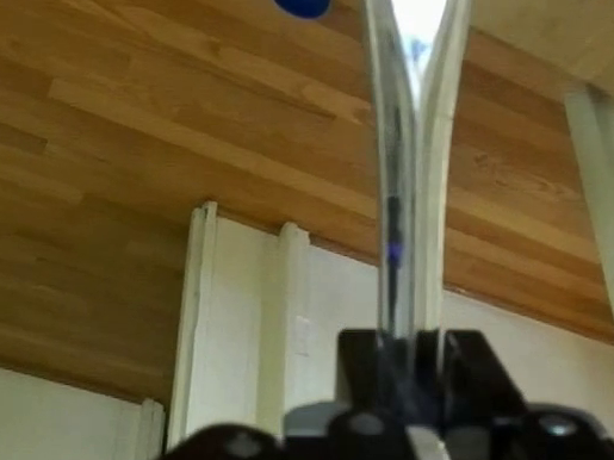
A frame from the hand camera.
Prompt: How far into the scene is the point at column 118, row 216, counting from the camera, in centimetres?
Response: About 203 centimetres.

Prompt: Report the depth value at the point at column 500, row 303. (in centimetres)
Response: About 220 centimetres.

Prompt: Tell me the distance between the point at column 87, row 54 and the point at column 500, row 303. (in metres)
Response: About 1.16 metres.

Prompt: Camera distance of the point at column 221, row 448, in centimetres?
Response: About 12 centimetres.

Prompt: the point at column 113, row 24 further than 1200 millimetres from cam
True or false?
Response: True.

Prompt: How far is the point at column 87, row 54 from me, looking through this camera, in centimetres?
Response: About 169 centimetres.

